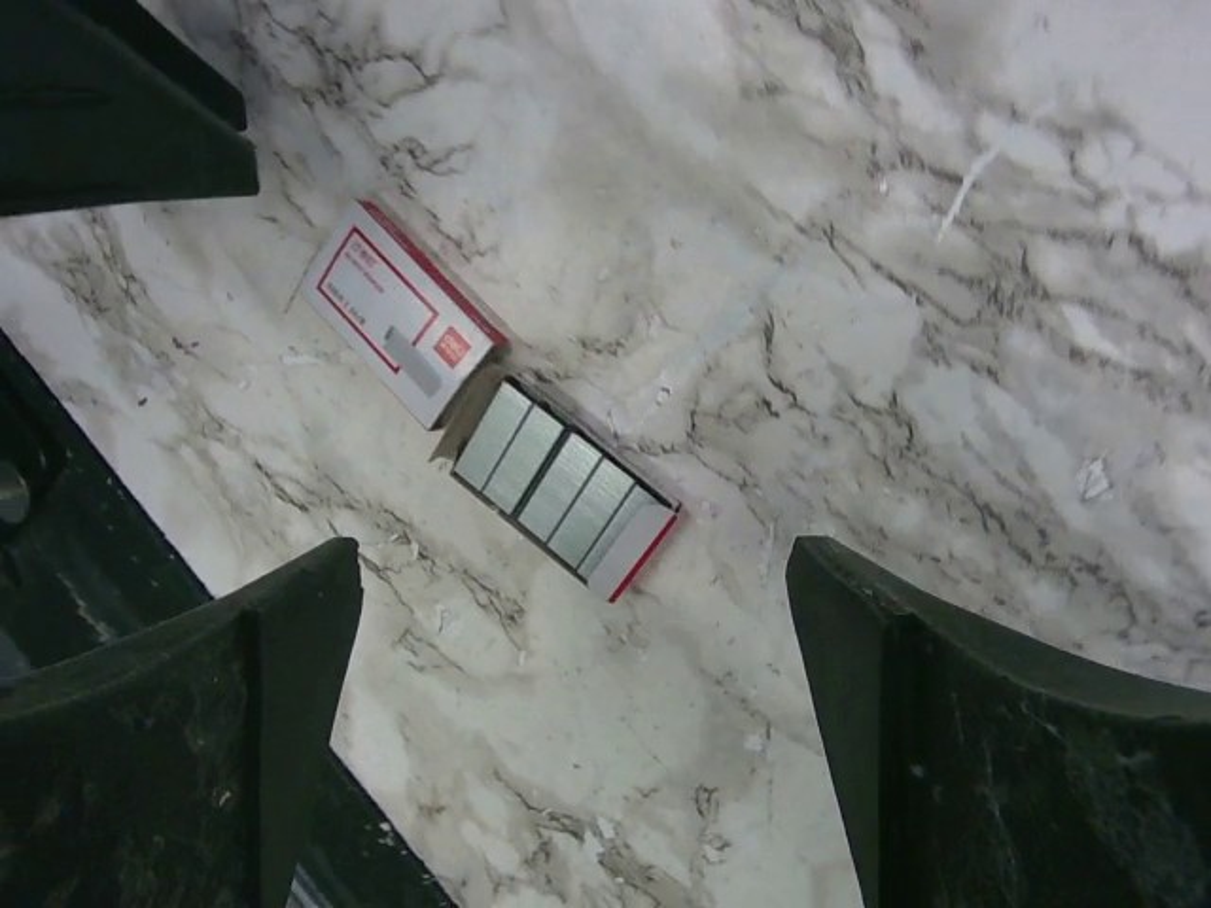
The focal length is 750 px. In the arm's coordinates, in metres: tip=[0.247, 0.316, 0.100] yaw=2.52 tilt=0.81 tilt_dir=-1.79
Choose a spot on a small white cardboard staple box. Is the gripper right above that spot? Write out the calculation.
Small white cardboard staple box: at (375, 284)
Spot straight below the gripper: (686, 479)
Error right in the image ≈ -0.102 m
Error up in the image ≈ 0.060 m
Image right, in the arm's axes = (cos(yaw), sin(yaw)) = (cos(2.52), sin(2.52)) = (-0.813, 0.582)
Image up, in the arm's axes = (-sin(yaw), cos(yaw)) = (-0.582, -0.813)
Move = error right × image right + error up × image up = -0.102 × (-0.813, 0.582) + 0.060 × (-0.582, -0.813) = (0.048, -0.108) m
New position = tip + move = (0.247, 0.316) + (0.048, -0.108) = (0.295, 0.208) m
Distance to move = √(0.048² + (-0.108)²) = 0.118 m
Lined up (within 0.02 m)? 0.118 ≥ 0.02, so no
